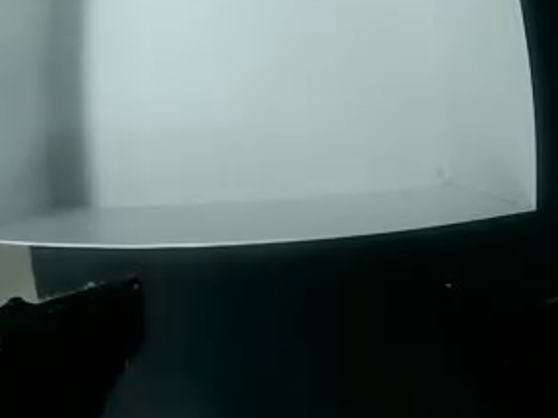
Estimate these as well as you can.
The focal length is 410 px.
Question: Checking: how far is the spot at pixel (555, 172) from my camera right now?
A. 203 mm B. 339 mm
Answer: B

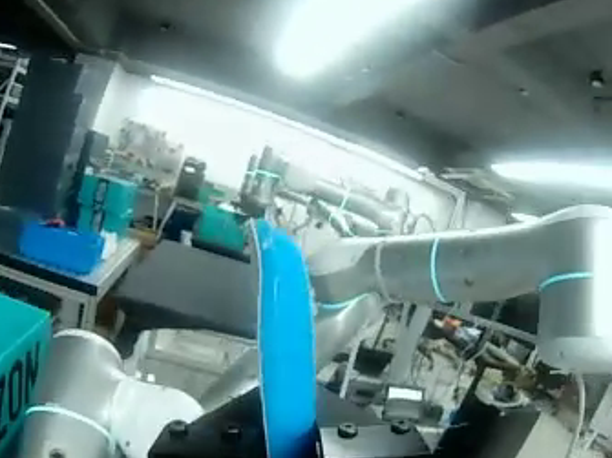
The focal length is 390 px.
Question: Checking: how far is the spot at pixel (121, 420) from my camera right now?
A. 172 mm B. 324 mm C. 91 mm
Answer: B

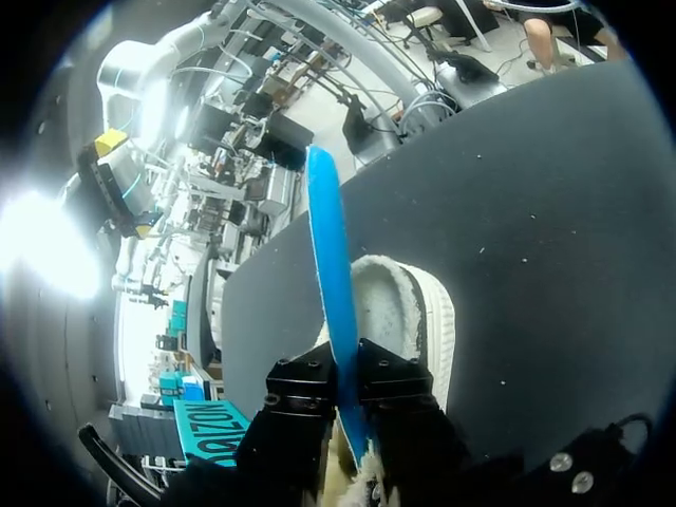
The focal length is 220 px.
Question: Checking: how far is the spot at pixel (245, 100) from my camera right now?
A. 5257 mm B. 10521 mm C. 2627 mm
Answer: C

